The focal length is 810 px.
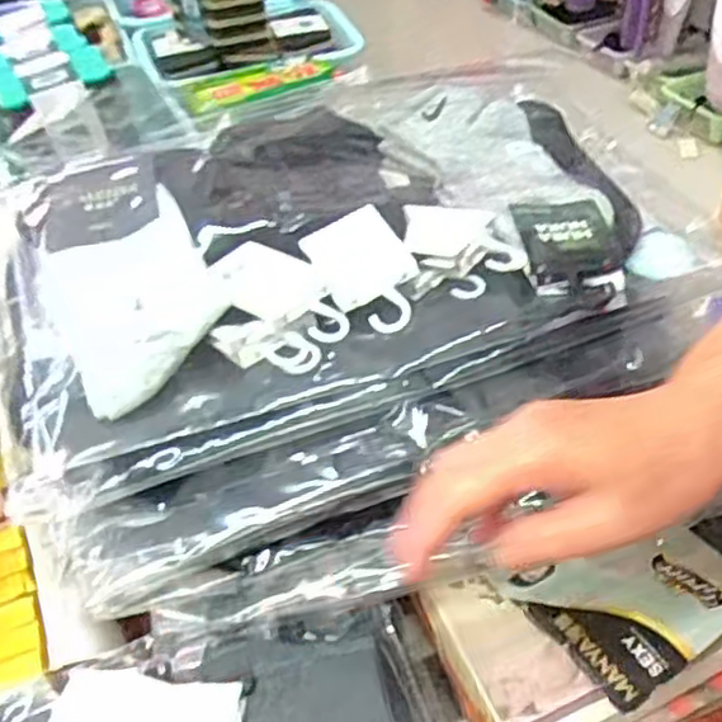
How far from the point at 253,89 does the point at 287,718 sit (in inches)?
33.10

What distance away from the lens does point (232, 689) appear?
44.2cm

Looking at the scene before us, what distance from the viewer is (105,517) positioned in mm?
416

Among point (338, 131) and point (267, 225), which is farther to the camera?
point (338, 131)

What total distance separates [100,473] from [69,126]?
0.697 m

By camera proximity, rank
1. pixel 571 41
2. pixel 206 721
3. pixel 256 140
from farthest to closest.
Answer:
pixel 571 41 > pixel 256 140 > pixel 206 721

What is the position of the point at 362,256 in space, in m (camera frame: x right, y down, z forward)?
(0.002, -0.058, 0.471)

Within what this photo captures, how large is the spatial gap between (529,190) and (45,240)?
11.58 inches

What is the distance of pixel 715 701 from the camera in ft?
1.655

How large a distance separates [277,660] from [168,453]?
14.5 centimetres

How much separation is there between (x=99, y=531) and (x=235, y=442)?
0.262ft

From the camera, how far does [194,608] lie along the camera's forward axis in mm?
458

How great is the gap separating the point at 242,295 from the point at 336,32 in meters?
0.959

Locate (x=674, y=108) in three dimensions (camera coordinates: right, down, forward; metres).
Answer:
(0.836, -0.672, 2.132)

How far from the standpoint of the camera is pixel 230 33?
4.094 ft

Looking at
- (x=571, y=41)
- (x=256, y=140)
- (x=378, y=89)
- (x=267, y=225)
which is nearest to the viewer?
(x=267, y=225)

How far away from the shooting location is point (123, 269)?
0.471m

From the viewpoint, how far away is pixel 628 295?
46.0cm

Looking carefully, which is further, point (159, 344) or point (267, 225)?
point (267, 225)

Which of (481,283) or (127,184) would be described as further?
(127,184)

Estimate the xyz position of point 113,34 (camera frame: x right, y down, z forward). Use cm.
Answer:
(-36.8, -49.0, 132.8)

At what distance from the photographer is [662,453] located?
0.983 feet

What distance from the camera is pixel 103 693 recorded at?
45.4 centimetres
